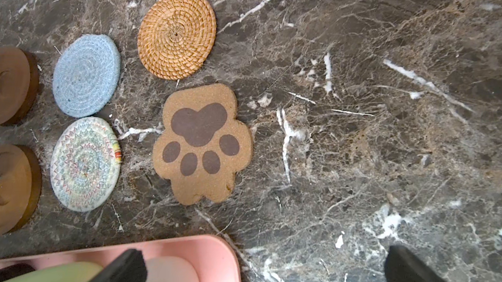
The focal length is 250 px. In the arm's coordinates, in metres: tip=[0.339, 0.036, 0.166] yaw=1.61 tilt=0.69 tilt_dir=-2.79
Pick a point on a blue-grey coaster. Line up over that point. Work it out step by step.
Blue-grey coaster: pixel (85, 81)
Spot straight below the gripper: (306, 205)
Gap right in the picture ≈ -0.282 m
Gap up in the picture ≈ 0.136 m
Picture right, in the arm's axes = (cos(yaw), sin(yaw)) = (cos(1.61), sin(1.61)) = (-0.039, 0.999)
Picture up, in the arm's axes = (-sin(yaw), cos(yaw)) = (-0.999, -0.039)
Move = gap right × picture right + gap up × picture up = -0.282 × (-0.039, 0.999) + 0.136 × (-0.999, -0.039) = (-0.125, -0.287) m
New position = tip + move = (0.339, 0.036) + (-0.125, -0.287) = (0.214, -0.251) m
Length of the move = √((-0.125)² + (-0.287)²) = 0.313 m
Lined up before the move (within 0.02 m)? 0.313 ≥ 0.02, so no
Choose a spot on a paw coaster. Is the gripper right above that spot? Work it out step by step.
Paw coaster: pixel (204, 146)
Spot straight below the gripper: (306, 205)
Gap right in the picture ≈ -0.107 m
Gap up in the picture ≈ 0.054 m
Picture right, in the arm's axes = (cos(yaw), sin(yaw)) = (cos(1.61), sin(1.61)) = (-0.039, 0.999)
Picture up, in the arm's axes = (-sin(yaw), cos(yaw)) = (-0.999, -0.039)
Move = gap right × picture right + gap up × picture up = -0.107 × (-0.039, 0.999) + 0.054 × (-0.999, -0.039) = (-0.050, -0.109) m
New position = tip + move = (0.339, 0.036) + (-0.050, -0.109) = (0.289, -0.073) m
Length of the move = √((-0.050)² + (-0.109)²) = 0.120 m
Lined up (within 0.02 m)? 0.120 ≥ 0.02, so no
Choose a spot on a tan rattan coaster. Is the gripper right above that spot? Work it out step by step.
Tan rattan coaster: pixel (177, 31)
Spot straight below the gripper: (306, 205)
Gap right in the picture ≈ -0.150 m
Gap up in the picture ≈ 0.185 m
Picture right, in the arm's axes = (cos(yaw), sin(yaw)) = (cos(1.61), sin(1.61)) = (-0.039, 0.999)
Picture up, in the arm's axes = (-sin(yaw), cos(yaw)) = (-0.999, -0.039)
Move = gap right × picture right + gap up × picture up = -0.150 × (-0.039, 0.999) + 0.185 × (-0.999, -0.039) = (-0.179, -0.157) m
New position = tip + move = (0.339, 0.036) + (-0.179, -0.157) = (0.160, -0.121) m
Length of the move = √((-0.179)² + (-0.157)²) = 0.238 m
Lined up (within 0.02 m)? 0.238 ≥ 0.02, so no
